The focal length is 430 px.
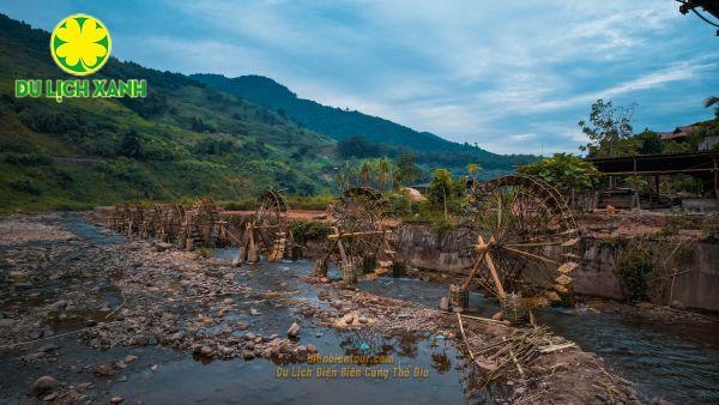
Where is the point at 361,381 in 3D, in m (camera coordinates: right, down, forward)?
(0.04, 4.22, 10.16)

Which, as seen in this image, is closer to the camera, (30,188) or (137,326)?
(137,326)

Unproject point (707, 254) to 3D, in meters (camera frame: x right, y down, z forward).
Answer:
(12.38, 1.85, 15.31)

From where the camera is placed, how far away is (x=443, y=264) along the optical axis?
78.7 ft

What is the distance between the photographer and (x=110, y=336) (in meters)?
12.0

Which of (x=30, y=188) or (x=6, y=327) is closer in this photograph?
(x=6, y=327)

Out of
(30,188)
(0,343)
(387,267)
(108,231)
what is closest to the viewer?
(0,343)

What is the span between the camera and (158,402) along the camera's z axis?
8820 millimetres

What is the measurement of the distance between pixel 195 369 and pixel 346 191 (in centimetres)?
1541

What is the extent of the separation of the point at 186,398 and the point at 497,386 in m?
6.74

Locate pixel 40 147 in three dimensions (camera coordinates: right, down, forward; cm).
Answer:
(-5436, -928, 7331)

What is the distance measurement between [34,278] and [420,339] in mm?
17997

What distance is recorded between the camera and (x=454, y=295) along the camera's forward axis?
50.8 ft

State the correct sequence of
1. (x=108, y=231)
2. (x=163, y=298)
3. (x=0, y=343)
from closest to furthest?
(x=0, y=343) < (x=163, y=298) < (x=108, y=231)

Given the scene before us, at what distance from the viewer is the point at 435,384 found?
32.9ft

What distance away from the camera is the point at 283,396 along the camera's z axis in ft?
30.3

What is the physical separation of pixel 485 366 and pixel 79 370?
9503 millimetres

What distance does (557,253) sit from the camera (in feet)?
63.1

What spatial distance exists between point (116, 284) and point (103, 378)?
1059cm

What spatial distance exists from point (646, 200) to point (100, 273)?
3418 centimetres

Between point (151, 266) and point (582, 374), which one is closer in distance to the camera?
point (582, 374)

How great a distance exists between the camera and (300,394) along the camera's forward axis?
9.35 meters

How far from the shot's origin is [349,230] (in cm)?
2325
